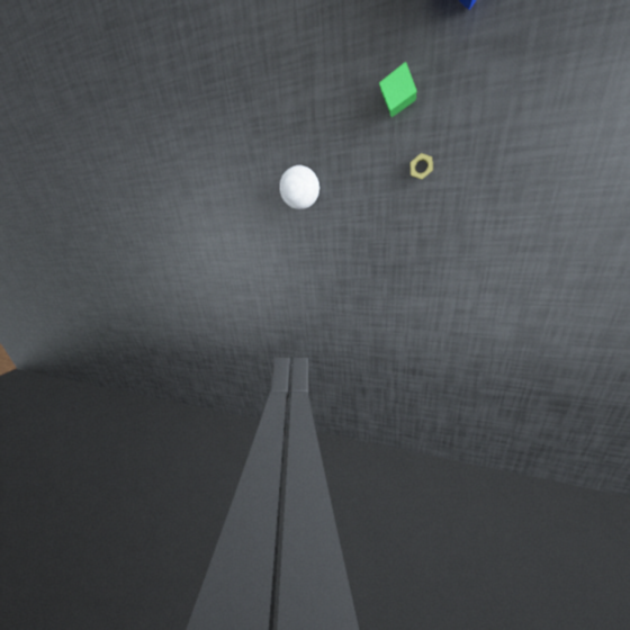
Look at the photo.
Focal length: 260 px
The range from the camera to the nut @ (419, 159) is 251 millimetres.
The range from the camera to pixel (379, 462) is 401 millimetres.
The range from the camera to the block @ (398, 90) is 225 millimetres.
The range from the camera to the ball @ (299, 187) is 266 millimetres.
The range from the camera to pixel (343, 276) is 333 millimetres.
